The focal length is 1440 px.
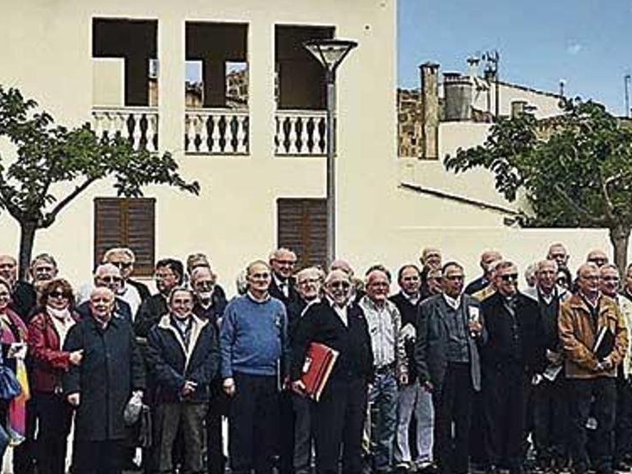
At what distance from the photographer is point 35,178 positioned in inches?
685

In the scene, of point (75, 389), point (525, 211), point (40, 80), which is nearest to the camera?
point (75, 389)

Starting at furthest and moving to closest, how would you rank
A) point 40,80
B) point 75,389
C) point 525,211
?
point 525,211 > point 40,80 > point 75,389

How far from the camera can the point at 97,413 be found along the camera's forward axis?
9.37 metres

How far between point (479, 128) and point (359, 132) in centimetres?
1399

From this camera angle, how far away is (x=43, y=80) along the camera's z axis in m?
20.7

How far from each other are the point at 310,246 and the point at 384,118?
2.25m

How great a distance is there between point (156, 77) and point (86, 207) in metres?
2.29

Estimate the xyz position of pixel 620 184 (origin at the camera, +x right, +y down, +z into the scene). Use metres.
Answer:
(4.65, -0.80, 22.33)

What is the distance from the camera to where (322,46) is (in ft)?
46.6

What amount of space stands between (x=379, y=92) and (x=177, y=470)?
12274 millimetres

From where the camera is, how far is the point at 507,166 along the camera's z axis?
22864mm

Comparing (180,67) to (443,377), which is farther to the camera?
(180,67)

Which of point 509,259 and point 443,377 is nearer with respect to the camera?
point 443,377

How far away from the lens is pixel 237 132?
70.8ft

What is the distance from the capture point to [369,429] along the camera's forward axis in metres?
10.7

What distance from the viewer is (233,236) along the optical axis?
21.6 m

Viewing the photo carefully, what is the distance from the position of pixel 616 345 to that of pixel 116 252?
3.86 meters

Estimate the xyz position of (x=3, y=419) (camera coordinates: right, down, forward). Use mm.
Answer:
(-2012, 1174, 9195)

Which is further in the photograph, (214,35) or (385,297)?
(214,35)

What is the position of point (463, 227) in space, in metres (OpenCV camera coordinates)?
(2.56, -0.17, 25.17)

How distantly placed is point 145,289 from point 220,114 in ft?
33.7

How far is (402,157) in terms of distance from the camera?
34.0m
